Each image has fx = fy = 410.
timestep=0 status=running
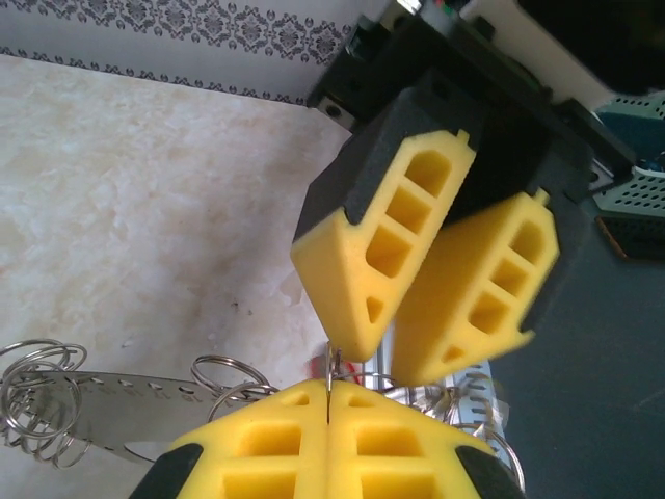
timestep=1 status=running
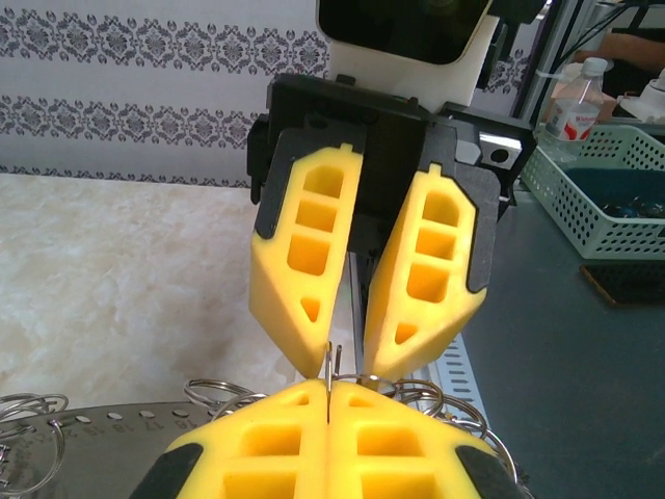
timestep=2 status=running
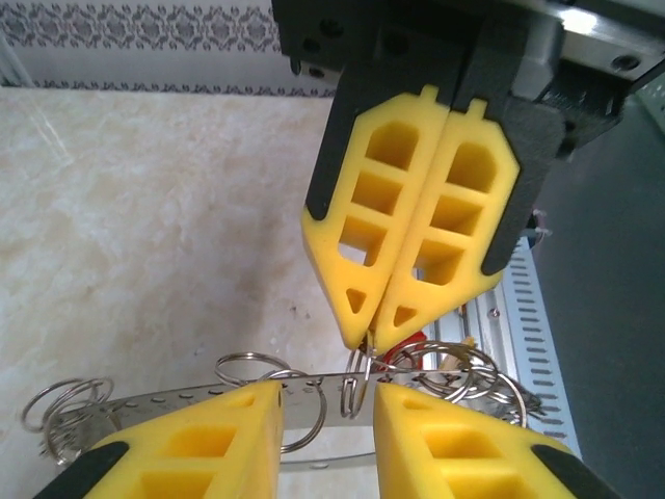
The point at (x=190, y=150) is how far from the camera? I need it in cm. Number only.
58.8

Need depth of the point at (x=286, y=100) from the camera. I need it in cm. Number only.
65.5

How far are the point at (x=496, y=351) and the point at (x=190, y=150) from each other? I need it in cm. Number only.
47.6

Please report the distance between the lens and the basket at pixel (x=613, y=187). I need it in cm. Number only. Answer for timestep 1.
70.1

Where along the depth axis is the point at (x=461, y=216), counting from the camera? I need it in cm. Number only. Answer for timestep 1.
12.0

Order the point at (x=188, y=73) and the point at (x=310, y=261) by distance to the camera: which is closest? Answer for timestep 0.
point at (x=310, y=261)

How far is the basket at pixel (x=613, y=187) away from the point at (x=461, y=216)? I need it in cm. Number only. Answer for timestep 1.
74.8

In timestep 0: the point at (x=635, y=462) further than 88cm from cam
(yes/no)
no

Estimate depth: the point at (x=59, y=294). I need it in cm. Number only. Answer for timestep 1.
49.3

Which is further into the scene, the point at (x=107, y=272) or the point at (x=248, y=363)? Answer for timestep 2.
point at (x=107, y=272)

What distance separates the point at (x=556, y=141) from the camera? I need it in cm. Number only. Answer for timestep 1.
69.2

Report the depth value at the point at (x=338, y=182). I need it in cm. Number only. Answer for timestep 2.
9.8

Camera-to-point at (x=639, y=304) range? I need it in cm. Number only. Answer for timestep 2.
41.6

